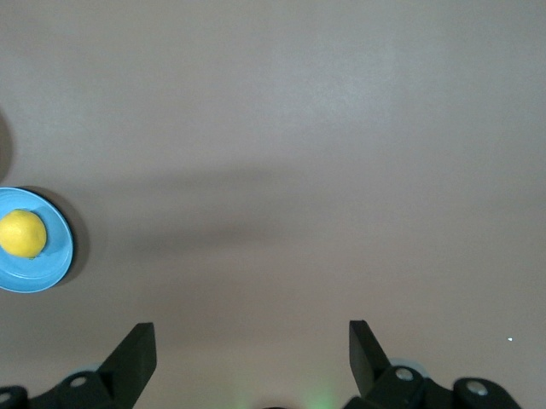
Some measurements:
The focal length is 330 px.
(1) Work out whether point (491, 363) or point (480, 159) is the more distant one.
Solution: Point (491, 363)
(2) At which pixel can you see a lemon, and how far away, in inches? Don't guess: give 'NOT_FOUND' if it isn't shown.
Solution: (21, 233), 21.4 in
